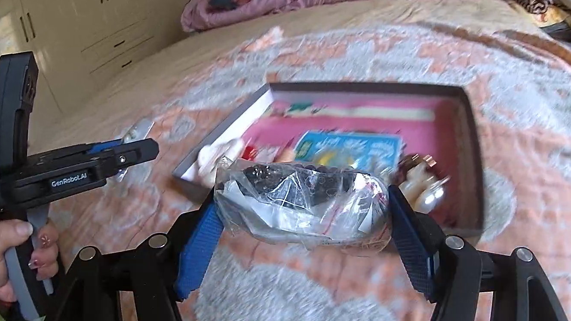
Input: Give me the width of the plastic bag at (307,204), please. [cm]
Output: Around 3.1 centimetres, I'd say.
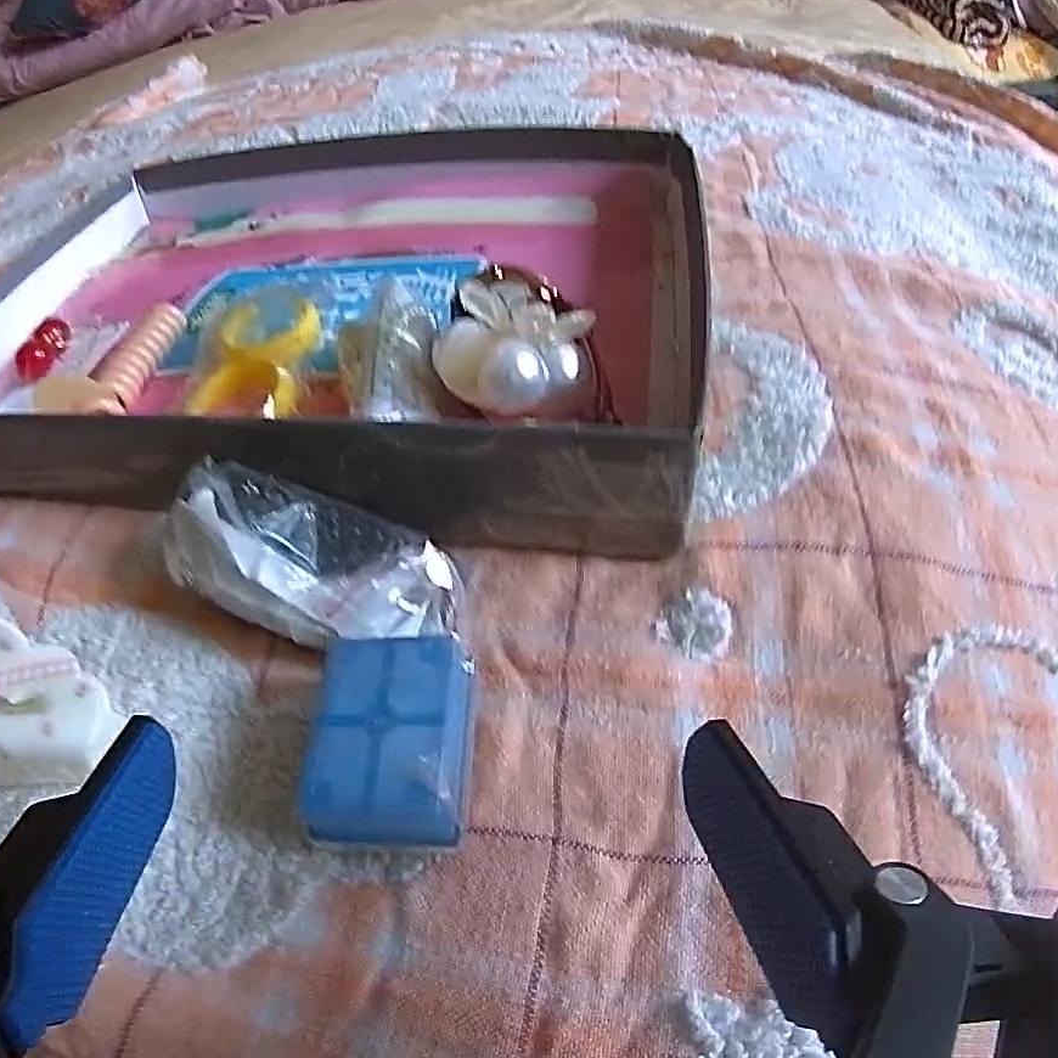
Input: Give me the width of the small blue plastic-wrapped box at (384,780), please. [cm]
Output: Around 3.2 centimetres, I'd say.
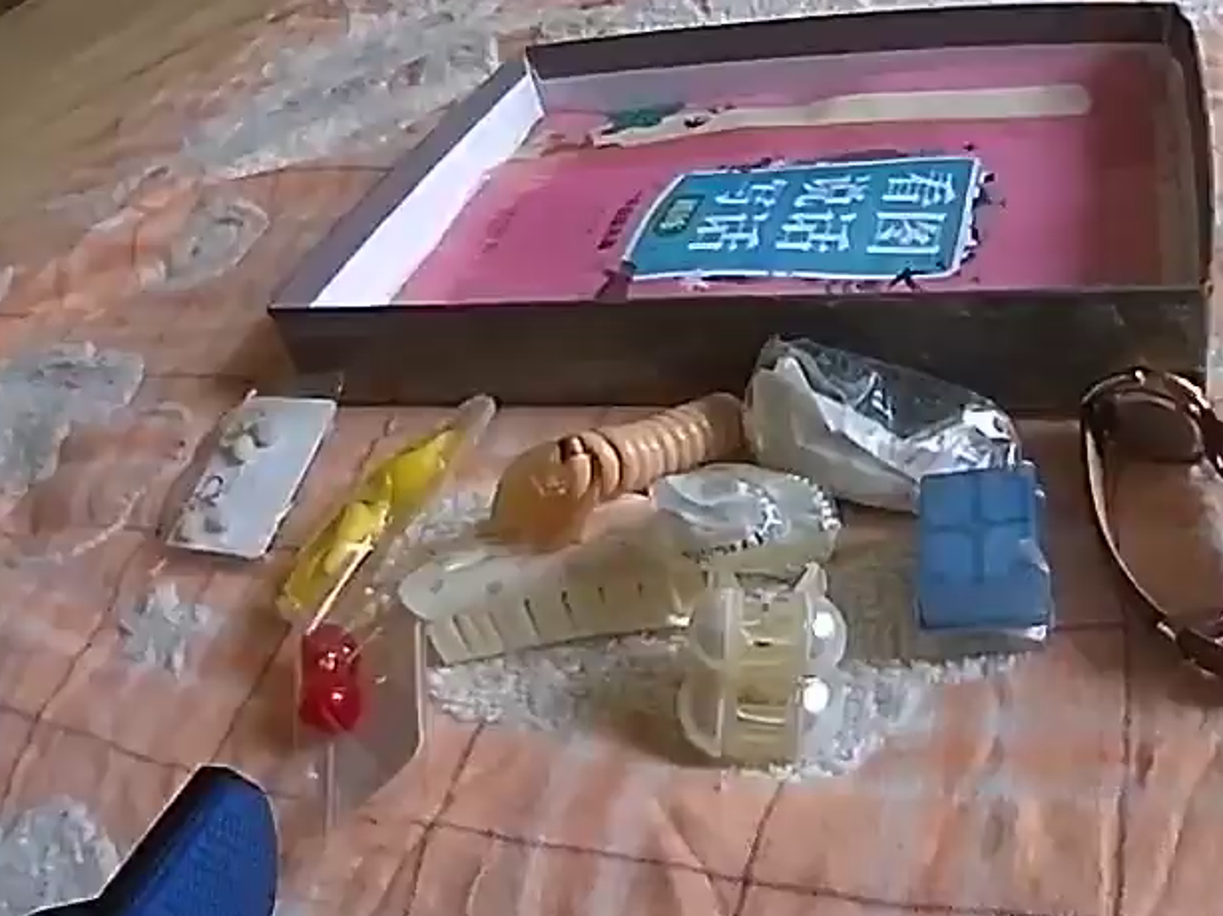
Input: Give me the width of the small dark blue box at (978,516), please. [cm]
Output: Around 3.0 centimetres, I'd say.
